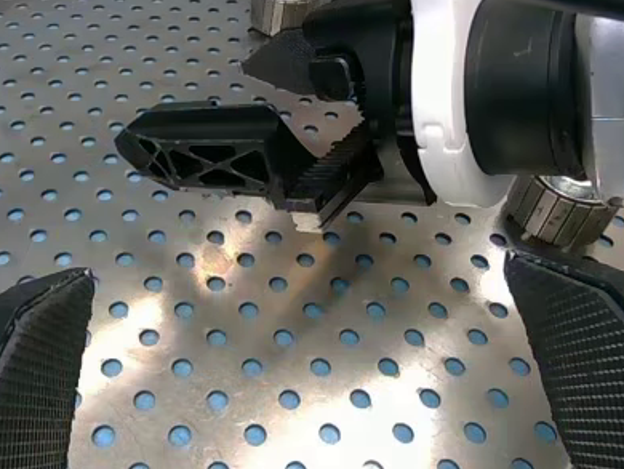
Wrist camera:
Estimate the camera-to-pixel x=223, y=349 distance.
0.215 m.

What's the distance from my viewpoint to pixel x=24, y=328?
0.075 m.

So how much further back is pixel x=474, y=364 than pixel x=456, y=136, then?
0.069 m.

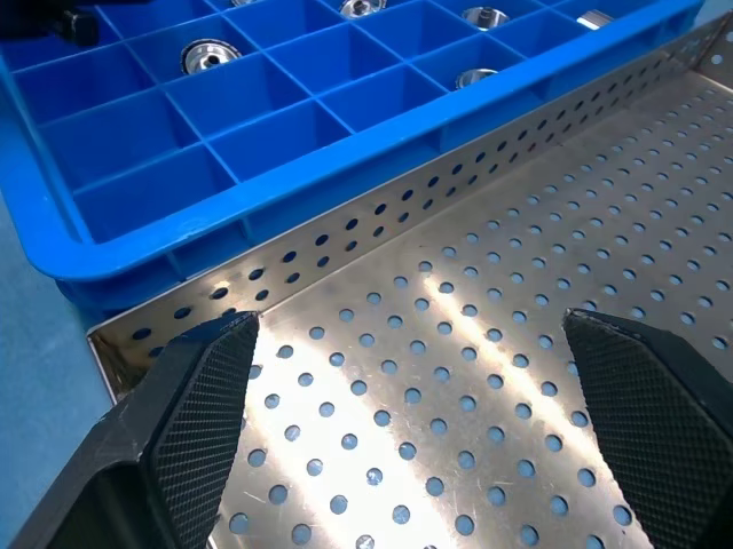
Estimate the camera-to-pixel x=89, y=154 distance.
0.227 m.

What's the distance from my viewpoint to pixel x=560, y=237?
0.252 m.

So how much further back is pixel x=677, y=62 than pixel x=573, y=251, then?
0.073 m.

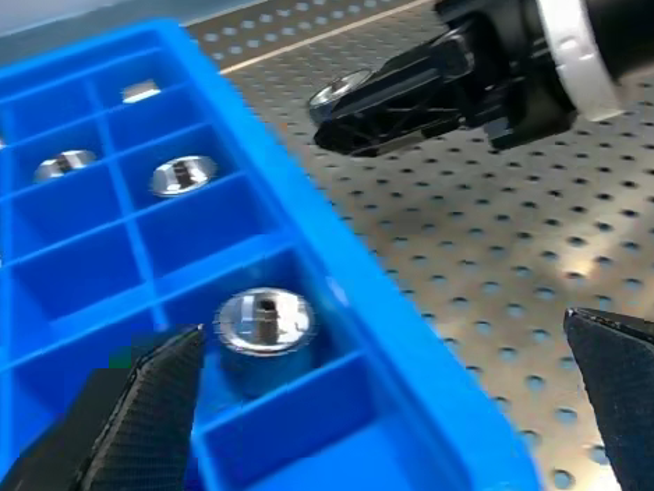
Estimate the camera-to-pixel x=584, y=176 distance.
0.340 m.

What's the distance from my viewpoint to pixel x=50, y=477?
0.061 m.

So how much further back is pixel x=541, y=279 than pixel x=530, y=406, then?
0.053 m.

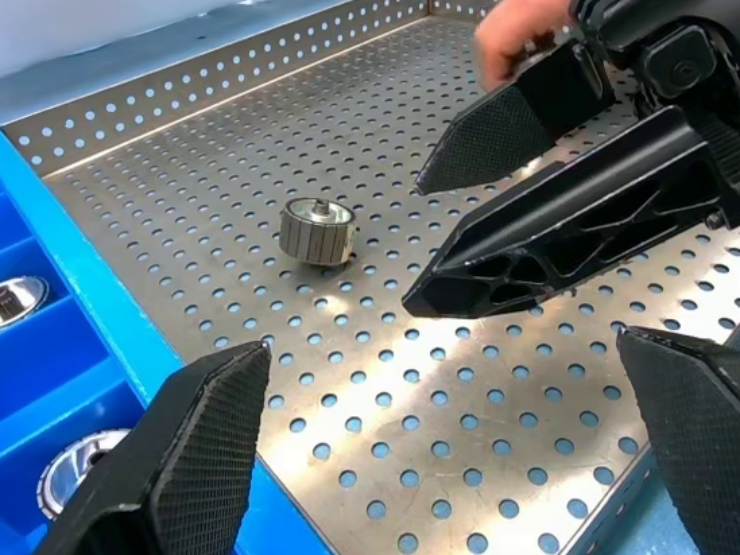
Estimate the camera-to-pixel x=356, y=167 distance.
0.359 m.

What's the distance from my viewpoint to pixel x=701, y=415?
0.075 m.

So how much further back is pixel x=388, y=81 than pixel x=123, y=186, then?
0.076 m.

